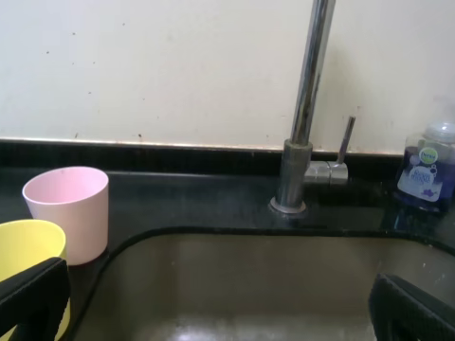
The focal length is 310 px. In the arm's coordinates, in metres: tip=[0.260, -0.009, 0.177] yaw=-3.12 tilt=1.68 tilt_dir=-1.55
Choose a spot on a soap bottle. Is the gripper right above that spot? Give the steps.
Soap bottle: at (430, 166)
Going straight down, the gripper lands: below the image
Offset right in the image ≈ 0.221 m
Offset up in the image ≈ 0.252 m
Image right, in the arm's axes = (cos(yaw), sin(yaw)) = (cos(-3.12), sin(-3.12)) = (-1.000, -0.022)
Image up, in the arm's axes = (-sin(yaw), cos(yaw)) = (0.022, -1.000)
Move = offset right * image right + offset up * image up = 0.221 * (-1.000, -0.022) + 0.252 * (0.022, -1.000) = (-0.215, -0.257) m
Target = tip + move = (0.260, -0.009) + (-0.215, -0.257) = (0.045, -0.266) m
Length of the move = sqrt((-0.215)^2 + (-0.257)^2) = 0.335 m
Lined up (within 0.02 m)? 0.335 >= 0.02, so no
